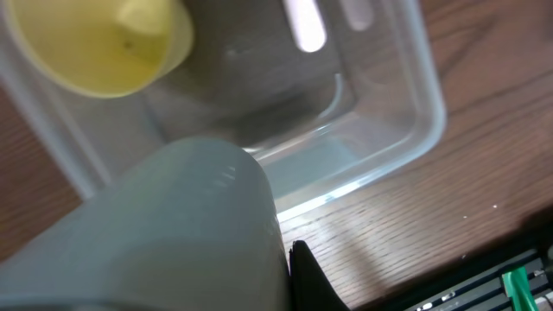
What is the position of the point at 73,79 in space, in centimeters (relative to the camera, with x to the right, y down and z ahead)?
(-10.9, -4.1, 14.8)

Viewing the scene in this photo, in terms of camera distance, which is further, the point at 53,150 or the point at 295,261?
the point at 53,150

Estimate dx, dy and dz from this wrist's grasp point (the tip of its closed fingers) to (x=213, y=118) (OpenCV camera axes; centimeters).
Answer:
(-5.3, -6.5, 13.7)

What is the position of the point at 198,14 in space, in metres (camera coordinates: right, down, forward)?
(-0.061, -0.108, 0.212)

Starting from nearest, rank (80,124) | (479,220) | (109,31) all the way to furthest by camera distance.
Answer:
(109,31) < (80,124) < (479,220)

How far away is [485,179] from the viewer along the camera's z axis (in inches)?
10.26

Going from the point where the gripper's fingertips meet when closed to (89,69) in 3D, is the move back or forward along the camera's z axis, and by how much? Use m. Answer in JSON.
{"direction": "forward", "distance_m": 0.067}

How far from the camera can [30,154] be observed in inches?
9.11

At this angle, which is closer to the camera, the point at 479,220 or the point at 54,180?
the point at 54,180

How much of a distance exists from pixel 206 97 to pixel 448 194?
0.237 metres

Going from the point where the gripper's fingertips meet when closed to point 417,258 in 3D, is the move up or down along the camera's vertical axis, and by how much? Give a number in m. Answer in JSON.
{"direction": "down", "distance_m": 0.069}

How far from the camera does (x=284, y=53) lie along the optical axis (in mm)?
222

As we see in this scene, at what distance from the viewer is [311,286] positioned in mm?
64

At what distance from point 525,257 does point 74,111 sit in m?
0.431

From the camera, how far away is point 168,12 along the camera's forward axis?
0.209 meters

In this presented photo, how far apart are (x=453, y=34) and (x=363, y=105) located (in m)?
0.091

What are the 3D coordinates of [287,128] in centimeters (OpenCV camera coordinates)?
(0.7, -2.4, 23.8)

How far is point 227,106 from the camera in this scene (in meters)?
0.230

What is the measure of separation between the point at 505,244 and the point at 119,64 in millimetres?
378

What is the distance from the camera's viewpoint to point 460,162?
25.5 centimetres

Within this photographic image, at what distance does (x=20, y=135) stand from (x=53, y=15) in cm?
12.8

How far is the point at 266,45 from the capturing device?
0.721 feet

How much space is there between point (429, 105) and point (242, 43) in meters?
0.165

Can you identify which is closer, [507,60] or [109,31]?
[109,31]

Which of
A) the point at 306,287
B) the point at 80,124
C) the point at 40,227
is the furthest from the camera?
the point at 40,227

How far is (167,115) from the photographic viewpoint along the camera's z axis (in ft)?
0.752

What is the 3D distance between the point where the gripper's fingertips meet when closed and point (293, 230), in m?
0.172
